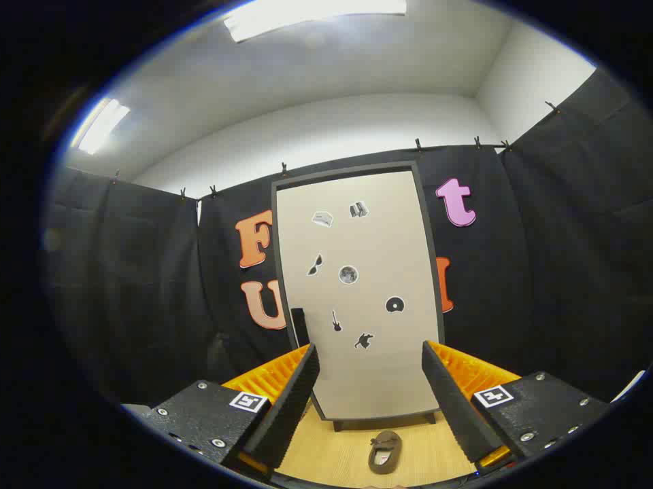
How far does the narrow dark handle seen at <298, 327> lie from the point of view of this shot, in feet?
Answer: 1.6 ft
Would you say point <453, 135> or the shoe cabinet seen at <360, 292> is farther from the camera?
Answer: point <453, 135>
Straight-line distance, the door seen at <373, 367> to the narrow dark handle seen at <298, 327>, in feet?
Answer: 0.7 ft
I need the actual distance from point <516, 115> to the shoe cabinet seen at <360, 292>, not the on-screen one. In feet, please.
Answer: 6.8 ft
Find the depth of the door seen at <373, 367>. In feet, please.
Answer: 1.4 ft
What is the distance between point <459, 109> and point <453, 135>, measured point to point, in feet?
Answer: 1.6 ft
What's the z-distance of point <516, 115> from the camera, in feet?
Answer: 3.3 ft
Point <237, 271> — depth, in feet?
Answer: 3.9 ft
